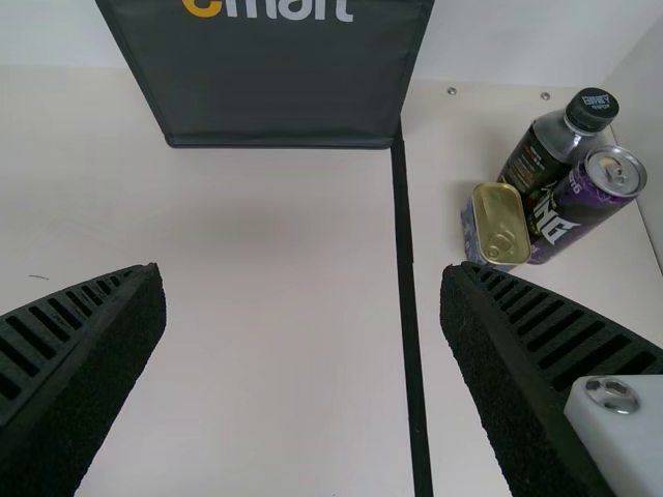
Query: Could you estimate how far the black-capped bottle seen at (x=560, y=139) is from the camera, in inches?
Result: 15.4
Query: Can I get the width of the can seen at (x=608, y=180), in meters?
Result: 0.054
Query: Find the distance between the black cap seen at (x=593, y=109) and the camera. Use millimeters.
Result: 365
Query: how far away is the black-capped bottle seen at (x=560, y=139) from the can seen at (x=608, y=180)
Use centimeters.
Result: 6.6
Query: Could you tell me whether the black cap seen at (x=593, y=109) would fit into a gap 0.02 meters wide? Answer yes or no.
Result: No.
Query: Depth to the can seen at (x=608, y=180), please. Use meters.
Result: 0.349
